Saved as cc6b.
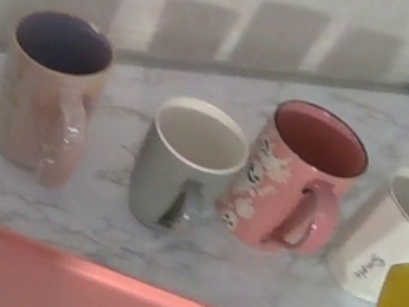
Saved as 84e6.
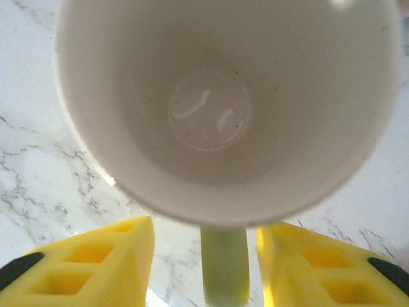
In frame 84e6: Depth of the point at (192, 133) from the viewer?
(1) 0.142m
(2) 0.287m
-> (1) 0.142m
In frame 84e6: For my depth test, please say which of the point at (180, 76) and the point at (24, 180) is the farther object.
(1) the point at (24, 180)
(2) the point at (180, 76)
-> (1) the point at (24, 180)
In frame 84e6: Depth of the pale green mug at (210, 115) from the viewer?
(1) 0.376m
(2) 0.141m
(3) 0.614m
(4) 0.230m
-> (2) 0.141m
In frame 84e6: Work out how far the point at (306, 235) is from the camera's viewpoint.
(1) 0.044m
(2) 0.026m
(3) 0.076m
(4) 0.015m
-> (3) 0.076m
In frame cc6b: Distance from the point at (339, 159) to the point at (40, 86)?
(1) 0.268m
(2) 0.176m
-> (1) 0.268m
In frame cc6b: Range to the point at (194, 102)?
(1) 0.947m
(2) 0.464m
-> (2) 0.464m
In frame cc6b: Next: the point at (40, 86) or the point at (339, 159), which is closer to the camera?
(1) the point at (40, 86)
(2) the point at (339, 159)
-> (1) the point at (40, 86)
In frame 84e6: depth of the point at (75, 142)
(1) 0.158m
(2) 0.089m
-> (1) 0.158m
